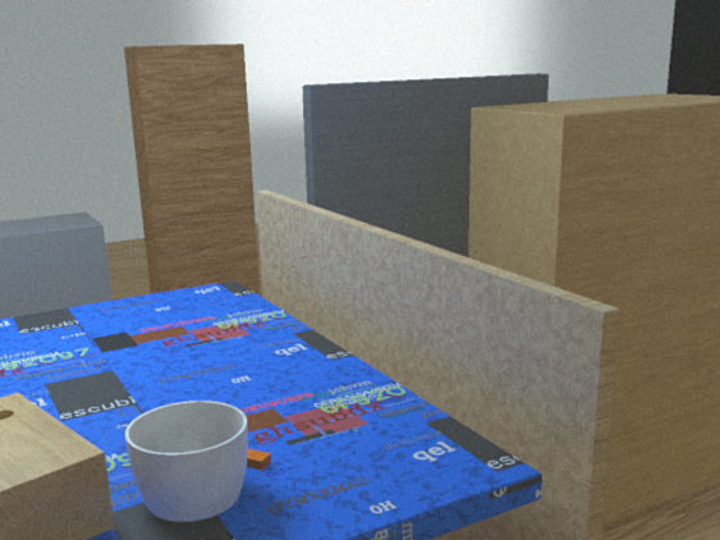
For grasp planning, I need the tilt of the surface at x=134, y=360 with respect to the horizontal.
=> Around 0°.
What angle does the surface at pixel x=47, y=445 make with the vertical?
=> Around 90°.
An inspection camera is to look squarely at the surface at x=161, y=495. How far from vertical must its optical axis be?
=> Around 80°.
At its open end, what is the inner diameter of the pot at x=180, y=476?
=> Around 4.0 in.
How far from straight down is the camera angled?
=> Around 75°.
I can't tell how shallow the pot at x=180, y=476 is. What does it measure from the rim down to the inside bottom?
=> Around 2.6 in.
